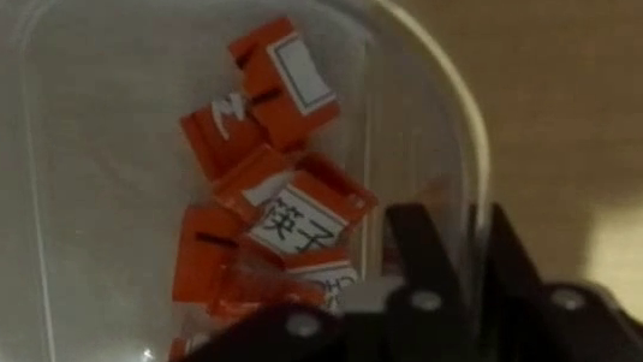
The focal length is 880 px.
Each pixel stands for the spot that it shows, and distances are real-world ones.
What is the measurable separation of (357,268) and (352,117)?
0.043m

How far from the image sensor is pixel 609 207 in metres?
0.242

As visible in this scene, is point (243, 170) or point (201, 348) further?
point (243, 170)

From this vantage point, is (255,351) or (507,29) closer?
(255,351)

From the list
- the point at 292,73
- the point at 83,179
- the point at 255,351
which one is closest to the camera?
the point at 255,351

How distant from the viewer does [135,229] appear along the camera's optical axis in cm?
24.7

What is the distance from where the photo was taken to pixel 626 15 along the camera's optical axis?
22.4 centimetres

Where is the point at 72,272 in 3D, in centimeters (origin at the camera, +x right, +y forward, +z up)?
(-7.2, 25.2, -2.6)

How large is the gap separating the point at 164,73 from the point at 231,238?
0.156 feet

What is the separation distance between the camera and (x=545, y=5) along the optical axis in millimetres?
223

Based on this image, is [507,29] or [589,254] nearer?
[507,29]

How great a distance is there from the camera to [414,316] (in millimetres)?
125

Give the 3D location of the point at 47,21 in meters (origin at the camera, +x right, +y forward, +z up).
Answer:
(-0.071, 0.227, 0.042)

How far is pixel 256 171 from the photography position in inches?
8.84

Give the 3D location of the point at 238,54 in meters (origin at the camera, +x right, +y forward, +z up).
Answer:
(-0.021, 0.222, 0.032)

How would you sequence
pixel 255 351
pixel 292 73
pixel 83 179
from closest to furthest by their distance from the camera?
pixel 255 351, pixel 292 73, pixel 83 179

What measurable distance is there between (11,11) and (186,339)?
0.104 meters

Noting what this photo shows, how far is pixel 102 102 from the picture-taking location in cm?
23.5

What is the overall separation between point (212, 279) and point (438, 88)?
0.079 m

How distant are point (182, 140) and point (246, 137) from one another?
2.0 centimetres

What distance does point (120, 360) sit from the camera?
262 mm

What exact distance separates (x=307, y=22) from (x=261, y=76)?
0.019m

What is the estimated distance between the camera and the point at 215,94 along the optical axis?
0.764ft
